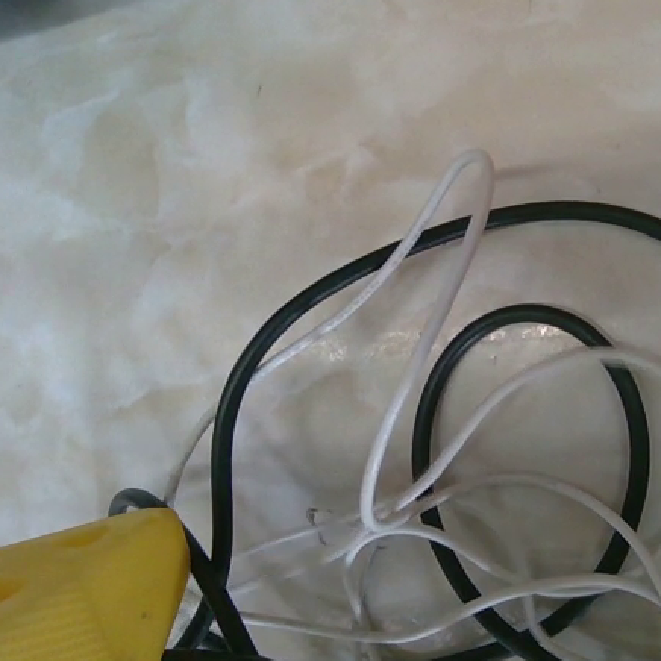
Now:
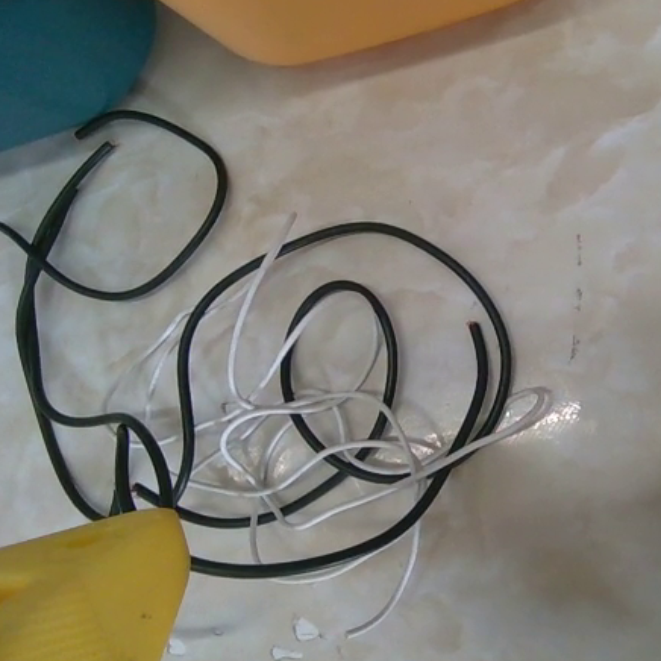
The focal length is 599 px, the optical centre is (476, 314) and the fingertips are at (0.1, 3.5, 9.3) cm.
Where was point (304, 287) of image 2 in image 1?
[459, 315]
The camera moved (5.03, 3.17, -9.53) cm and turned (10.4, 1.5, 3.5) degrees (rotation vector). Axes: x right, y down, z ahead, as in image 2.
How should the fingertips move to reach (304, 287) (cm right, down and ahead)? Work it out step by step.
Match in image 1: (459, 315)
Lens distortion: small
With the camera's turn undone = (459, 315) rotated by (-10.4, -1.5, -3.5) degrees = (446, 427)
Disparity in x = 446 − 304 = 142 px
Pixels from centre = 446 − 476 = -30 px
Depth = (focal length × move right − pixels from centre × move ahead) / disparity = (599 × 5.03 − (-30) × (-9.53)) / 142 = (3012.97 − 285.9) / 142 = 2727.07 / 142 = 19.2 cm
Right of the camera = (x − centre x) × depth / focal length = (304 − 476) × 19.2 / 599 = -5.5 cm
Down from the camera = (y − centre y) × depth / focal length = (287 − 314) × 19.2 / 599 = -0.9 cm
From the fingertips = (right, down, depth) − fingertips = (-5.5, -0.9, 19.2) − (0.1, 3.5, 9.3) = (-5.6, -4.4, 9.9) cm
Would closing now pinch that exact spot? no
